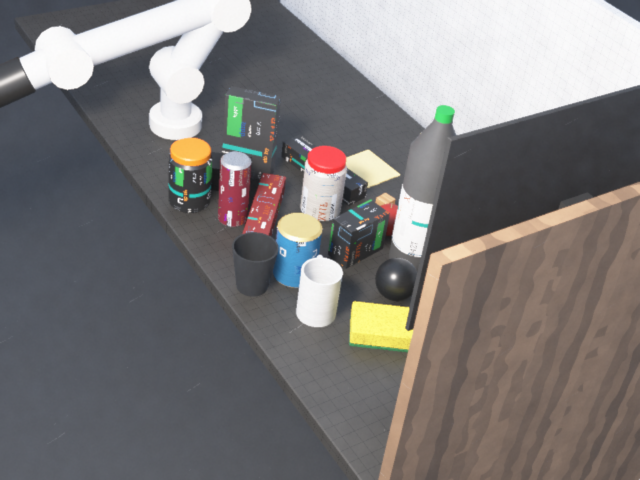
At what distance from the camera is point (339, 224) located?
5.539 ft

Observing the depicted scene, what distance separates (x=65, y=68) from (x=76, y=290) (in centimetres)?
106.9

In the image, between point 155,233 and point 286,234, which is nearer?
point 286,234

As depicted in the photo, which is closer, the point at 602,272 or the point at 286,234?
the point at 602,272

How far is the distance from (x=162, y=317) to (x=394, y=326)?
1198mm

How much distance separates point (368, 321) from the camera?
158.0 centimetres

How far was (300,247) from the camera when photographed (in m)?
1.611

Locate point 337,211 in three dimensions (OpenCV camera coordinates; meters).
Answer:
(0.032, -0.052, 1.817)

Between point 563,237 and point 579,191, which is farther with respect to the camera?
point 579,191

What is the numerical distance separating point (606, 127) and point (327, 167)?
515 mm

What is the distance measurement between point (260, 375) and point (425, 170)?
1.081 m

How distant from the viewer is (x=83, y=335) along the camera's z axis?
256.3cm

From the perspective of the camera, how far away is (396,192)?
191.4cm

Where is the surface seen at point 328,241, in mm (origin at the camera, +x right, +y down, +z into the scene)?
(15, 3, 1777)

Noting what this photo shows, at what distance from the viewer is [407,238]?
1692mm

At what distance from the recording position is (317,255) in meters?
1.650

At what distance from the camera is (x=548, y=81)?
1887 mm
